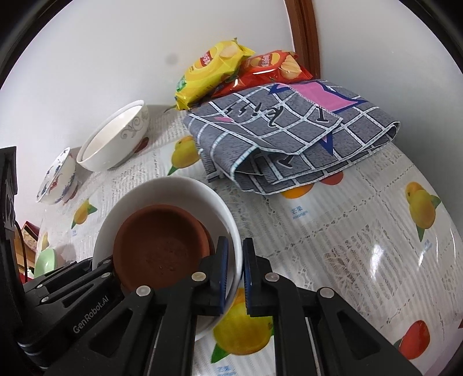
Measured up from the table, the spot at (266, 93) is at 4.7 cm.
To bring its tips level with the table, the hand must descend 3.8 cm.
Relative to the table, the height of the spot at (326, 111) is 3.4 cm.
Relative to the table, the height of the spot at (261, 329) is 0.0 cm.
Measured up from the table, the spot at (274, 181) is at 2.4 cm.
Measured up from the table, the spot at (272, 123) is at 2.8 cm.
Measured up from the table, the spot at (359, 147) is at 2.5 cm.
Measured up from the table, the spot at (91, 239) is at 0.0 cm.
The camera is 16.3 cm above the table.
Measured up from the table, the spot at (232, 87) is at 3.0 cm.
